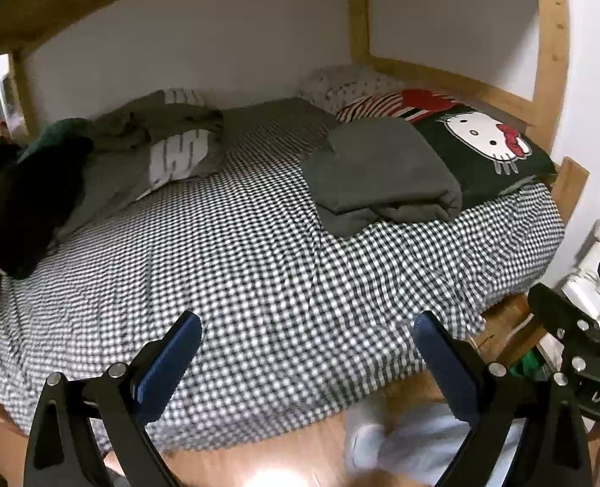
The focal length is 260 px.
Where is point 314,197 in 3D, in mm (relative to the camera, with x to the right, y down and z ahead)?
(28, -86, 486)

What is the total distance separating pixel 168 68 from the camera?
3.099 feet

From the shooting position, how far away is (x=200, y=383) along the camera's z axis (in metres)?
0.320

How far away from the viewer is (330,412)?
1.293 feet

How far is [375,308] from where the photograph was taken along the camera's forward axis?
383 millimetres

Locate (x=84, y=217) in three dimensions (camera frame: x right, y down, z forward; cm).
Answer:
(-63.7, -7.7, 58.1)

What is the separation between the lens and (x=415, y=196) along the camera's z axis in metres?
0.397

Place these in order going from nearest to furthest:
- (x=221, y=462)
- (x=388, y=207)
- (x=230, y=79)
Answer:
(x=388, y=207) < (x=221, y=462) < (x=230, y=79)

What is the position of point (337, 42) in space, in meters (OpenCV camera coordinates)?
(0.196, -1.104, 1.126)

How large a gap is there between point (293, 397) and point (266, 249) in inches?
9.66

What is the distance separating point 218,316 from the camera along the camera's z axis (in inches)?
14.58

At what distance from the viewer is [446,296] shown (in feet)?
1.226

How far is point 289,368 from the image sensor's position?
1.126ft

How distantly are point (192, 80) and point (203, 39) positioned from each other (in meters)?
0.225

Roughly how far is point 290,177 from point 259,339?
395mm

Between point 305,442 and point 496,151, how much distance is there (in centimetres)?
91.0

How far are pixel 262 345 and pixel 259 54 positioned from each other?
131.7 cm

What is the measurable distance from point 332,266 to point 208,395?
0.275 meters

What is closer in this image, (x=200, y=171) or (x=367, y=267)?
(x=367, y=267)

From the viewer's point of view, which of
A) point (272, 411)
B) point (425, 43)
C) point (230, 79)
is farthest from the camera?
point (230, 79)

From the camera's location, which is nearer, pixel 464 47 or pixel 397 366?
pixel 397 366

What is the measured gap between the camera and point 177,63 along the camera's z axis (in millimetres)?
948

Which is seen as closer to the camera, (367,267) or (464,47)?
(367,267)
